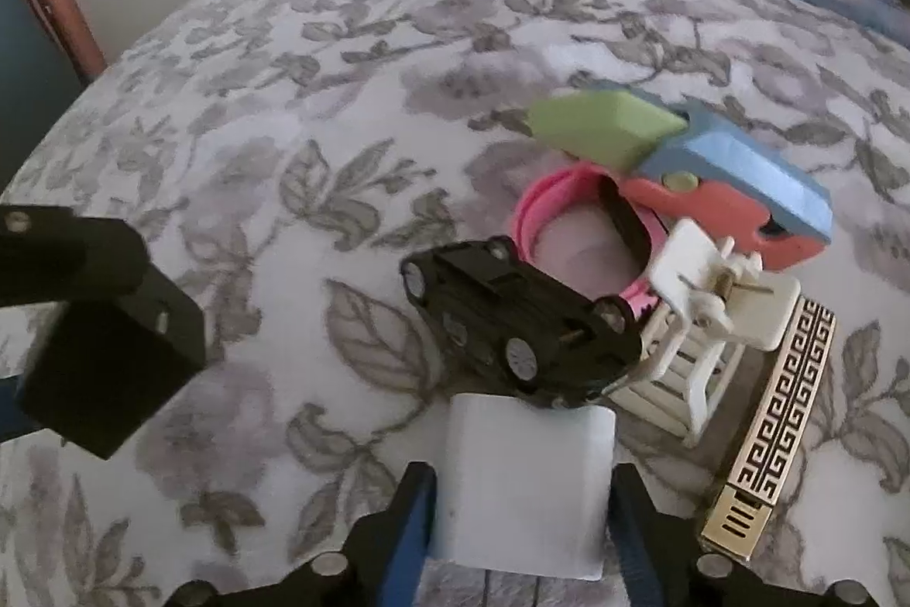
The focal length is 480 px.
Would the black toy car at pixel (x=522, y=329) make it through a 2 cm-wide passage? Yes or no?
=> no
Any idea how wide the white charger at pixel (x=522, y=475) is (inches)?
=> 1.6 in
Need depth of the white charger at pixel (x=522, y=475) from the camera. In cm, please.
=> 11.1 cm
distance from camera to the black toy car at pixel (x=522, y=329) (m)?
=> 0.110 m
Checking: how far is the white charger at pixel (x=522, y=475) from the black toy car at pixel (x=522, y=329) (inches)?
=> 1.4 in
